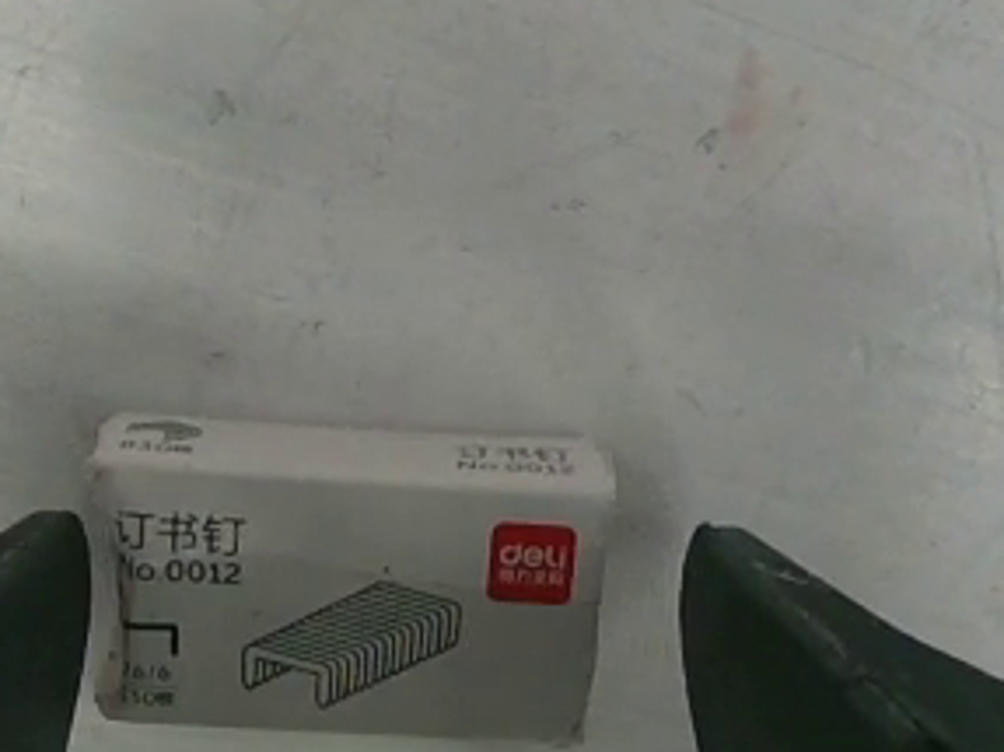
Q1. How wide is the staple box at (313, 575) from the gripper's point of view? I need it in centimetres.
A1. 3 cm.

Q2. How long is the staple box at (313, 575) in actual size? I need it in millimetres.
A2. 49 mm.

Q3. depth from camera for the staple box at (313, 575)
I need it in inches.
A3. 5 in.

